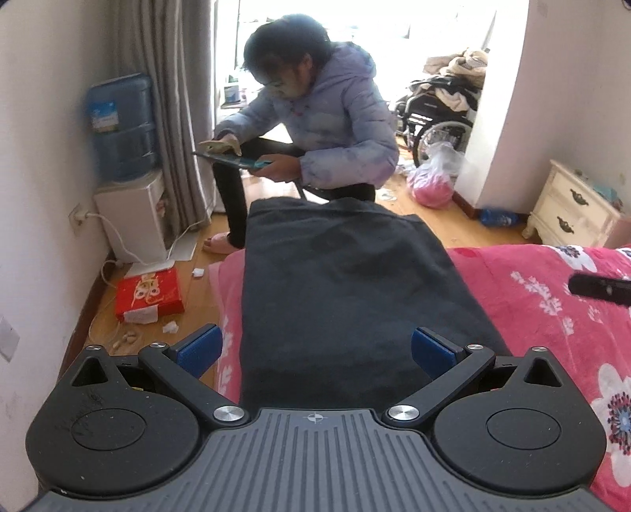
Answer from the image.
> Does the surface at (289, 272) lie farther from the camera than the surface at (189, 398)?
yes
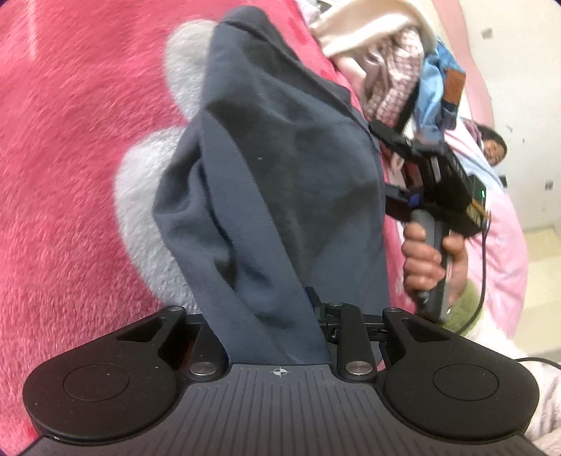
> Does the surface at (367, 164) lie farther from the camera than the surface at (135, 292)?
yes
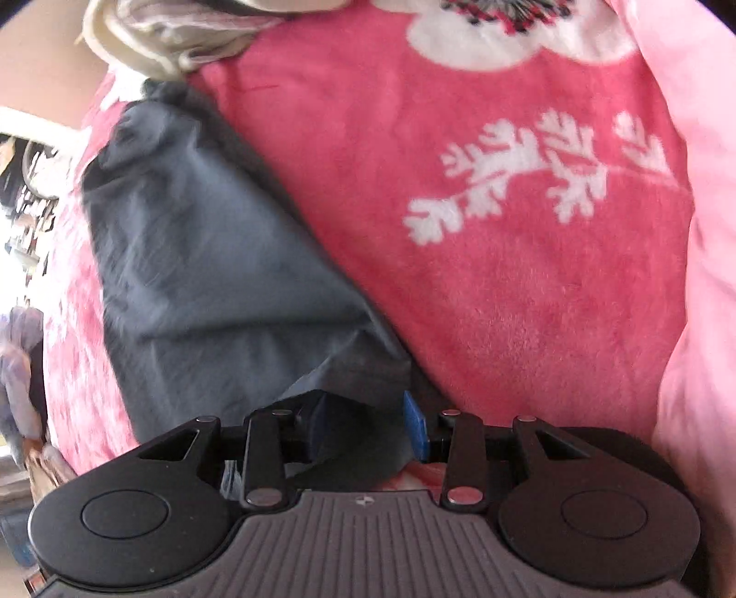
> Does the surface at (382, 344) lie farther from the camera than the surface at (316, 224)?
no
